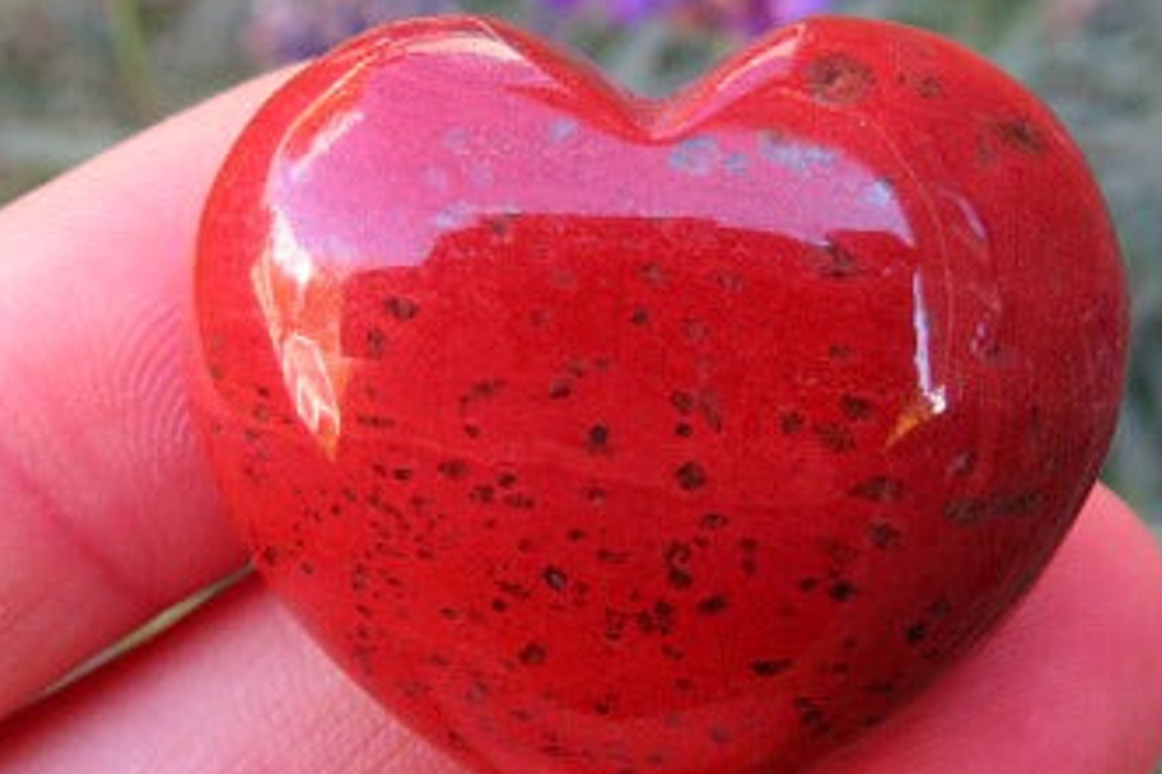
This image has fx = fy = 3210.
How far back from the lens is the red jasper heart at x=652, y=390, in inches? 6.0
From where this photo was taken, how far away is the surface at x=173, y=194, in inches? 7.1
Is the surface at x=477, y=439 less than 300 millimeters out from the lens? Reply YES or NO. YES.
